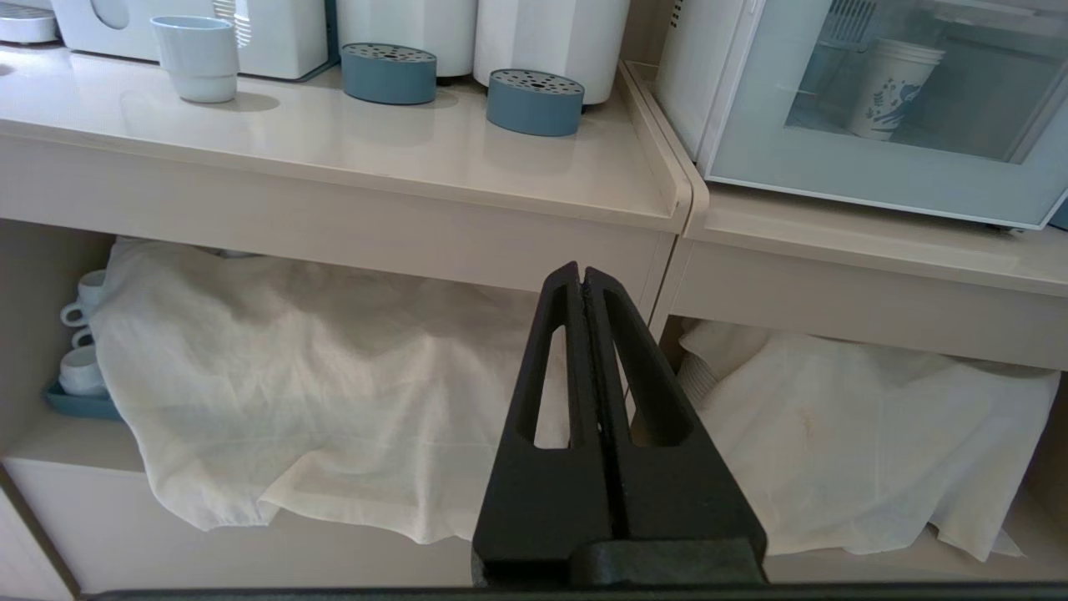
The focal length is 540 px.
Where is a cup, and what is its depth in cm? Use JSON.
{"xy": [893, 87], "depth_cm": 61.0}
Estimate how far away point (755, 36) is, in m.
0.492
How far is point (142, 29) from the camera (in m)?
0.651
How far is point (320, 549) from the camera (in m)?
0.830
